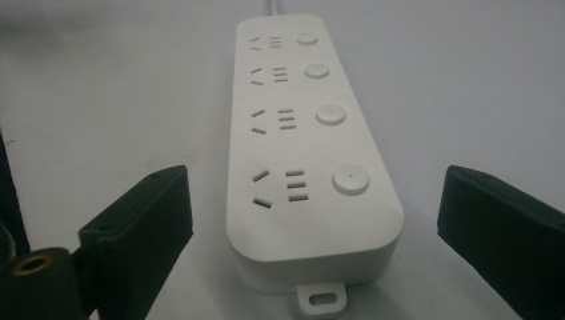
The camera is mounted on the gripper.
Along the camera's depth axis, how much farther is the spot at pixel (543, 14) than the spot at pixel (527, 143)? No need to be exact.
12 centimeters.
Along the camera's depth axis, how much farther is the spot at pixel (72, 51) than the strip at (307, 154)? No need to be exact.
14 centimeters.
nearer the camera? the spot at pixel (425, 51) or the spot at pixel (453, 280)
The spot at pixel (453, 280).
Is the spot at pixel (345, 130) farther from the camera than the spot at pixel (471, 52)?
No.
